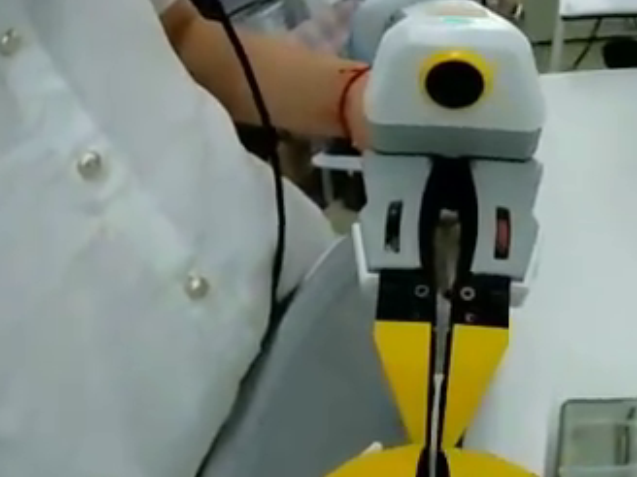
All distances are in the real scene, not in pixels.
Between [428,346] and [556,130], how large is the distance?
1.656 feet

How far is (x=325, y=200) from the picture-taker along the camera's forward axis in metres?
1.306

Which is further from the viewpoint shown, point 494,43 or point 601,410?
point 601,410

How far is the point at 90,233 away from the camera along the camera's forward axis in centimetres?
17.5

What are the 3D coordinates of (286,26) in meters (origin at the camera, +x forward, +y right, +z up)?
(1.840, -0.214, 1.034)

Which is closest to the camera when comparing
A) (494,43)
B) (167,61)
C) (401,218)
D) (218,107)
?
(494,43)

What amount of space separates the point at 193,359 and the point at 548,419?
0.262 metres

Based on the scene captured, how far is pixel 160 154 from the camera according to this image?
0.213 meters

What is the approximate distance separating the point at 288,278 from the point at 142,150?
0.435 feet

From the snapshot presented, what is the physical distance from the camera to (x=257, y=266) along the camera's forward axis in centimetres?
25.3

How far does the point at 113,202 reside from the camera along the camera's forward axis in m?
0.187

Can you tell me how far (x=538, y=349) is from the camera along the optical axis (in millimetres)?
307

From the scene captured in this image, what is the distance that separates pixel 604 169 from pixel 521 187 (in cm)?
36.1

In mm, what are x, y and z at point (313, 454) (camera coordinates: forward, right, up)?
(257, -11, -147)

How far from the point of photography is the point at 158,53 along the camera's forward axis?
22.7 cm

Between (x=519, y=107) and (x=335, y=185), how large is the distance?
1.123 m

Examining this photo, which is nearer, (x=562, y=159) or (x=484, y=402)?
(x=484, y=402)

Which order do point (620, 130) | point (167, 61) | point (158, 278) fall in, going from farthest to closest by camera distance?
point (620, 130) > point (167, 61) > point (158, 278)

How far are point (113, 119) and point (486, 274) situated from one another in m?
0.197

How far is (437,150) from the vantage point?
6.80 inches

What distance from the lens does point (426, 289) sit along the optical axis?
0.147 metres

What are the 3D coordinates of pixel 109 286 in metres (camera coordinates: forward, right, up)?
(0.179, -0.102, -0.020)
